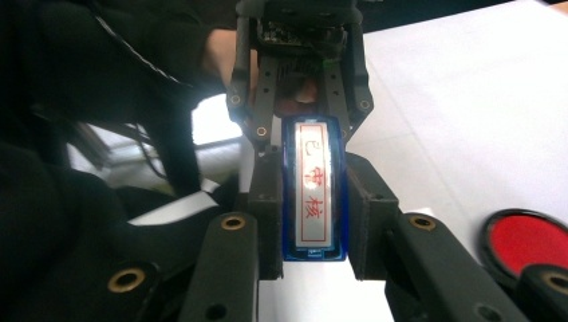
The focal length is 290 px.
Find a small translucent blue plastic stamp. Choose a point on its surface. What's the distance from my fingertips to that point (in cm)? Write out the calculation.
Where the fingertips would meet: at (306, 177), depth ≈ 11.2 cm
Small translucent blue plastic stamp: at (314, 204), depth ≈ 8.6 cm
Ahead = object depth - fingertip depth = 8.6 - 11.2 = -2.6 cm
Right of the fingertips ≈ 0.0 cm
Down from the fingertips ≈ 0.6 cm
Distance = sqrt(ahead^2 + right^2 + down^2) = sqrt((-2.6)^2 + 0.0^2 + 0.6^2) = 2.7 cm
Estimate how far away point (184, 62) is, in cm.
26.9
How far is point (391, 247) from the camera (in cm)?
7.3
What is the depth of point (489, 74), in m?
0.368
